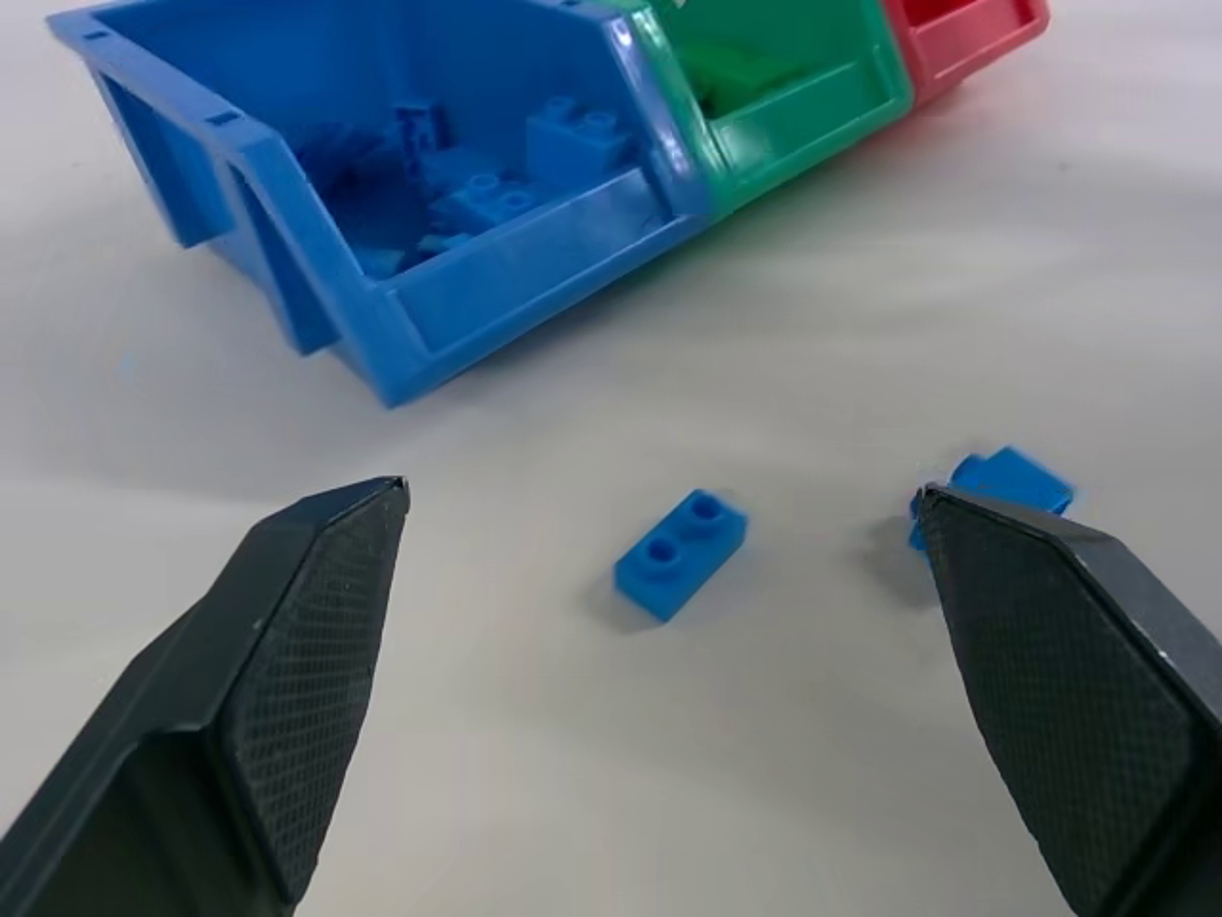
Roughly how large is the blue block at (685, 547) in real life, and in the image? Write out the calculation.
Real size ≈ 3.2 cm
Edge pixels: (634, 600), (727, 504)
Size in the image = √((727 − 634)² + (600 − 504)²) = 134 px
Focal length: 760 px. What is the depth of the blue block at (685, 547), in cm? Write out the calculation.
Depth = focal length × real size / size in the image = 760 × 3.2 / 134 = 18.1 cm
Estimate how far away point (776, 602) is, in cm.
17.2
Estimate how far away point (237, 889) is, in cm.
6.3
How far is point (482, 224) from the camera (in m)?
0.23
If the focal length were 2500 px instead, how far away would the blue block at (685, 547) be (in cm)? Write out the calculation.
Depth = focal length × real size / size in the image = 2500 × 3.2 / 134 = 59.7 cm
